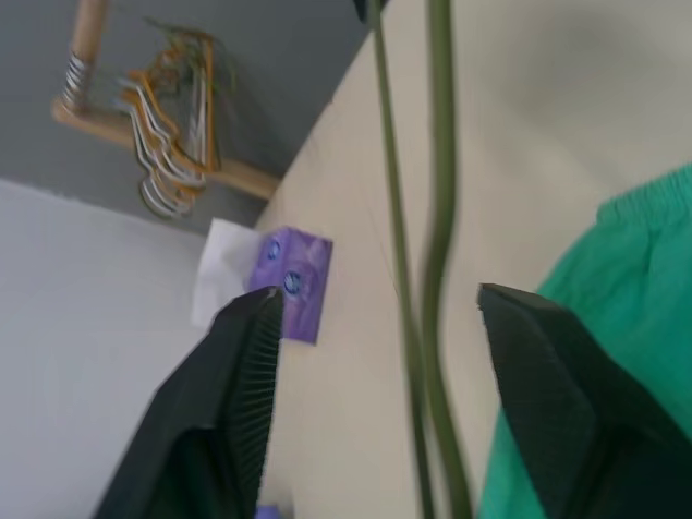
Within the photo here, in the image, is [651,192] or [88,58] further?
[88,58]

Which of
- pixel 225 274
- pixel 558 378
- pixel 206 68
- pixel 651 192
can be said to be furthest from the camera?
pixel 206 68

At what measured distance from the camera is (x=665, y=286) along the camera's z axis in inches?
6.21

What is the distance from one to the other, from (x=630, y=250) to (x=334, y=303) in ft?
1.015

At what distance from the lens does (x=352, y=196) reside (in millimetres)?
469

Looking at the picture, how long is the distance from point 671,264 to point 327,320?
332mm

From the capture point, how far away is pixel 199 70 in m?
0.639

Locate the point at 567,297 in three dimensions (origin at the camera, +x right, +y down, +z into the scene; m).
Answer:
(0.098, 0.017, 0.188)

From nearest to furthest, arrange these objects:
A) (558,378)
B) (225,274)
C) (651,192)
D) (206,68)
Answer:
(558,378) → (651,192) → (225,274) → (206,68)

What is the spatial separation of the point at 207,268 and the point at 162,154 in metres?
0.190

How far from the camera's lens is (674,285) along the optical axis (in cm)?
15.5

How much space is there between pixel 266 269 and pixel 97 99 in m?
0.358

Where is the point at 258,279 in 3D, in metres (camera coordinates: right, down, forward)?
(-0.094, 0.022, 0.463)

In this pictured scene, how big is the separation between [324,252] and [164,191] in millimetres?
242

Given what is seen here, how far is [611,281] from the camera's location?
0.572 ft

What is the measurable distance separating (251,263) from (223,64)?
15.53 inches

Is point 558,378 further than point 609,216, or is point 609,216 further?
point 609,216

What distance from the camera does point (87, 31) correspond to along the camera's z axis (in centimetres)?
50.4

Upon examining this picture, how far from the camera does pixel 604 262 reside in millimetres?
178

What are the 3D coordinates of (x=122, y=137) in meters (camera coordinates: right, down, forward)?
(-0.313, -0.170, 0.596)

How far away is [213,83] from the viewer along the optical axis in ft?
2.097

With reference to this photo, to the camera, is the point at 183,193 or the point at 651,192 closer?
the point at 651,192

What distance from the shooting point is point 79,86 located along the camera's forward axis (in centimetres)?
53.4
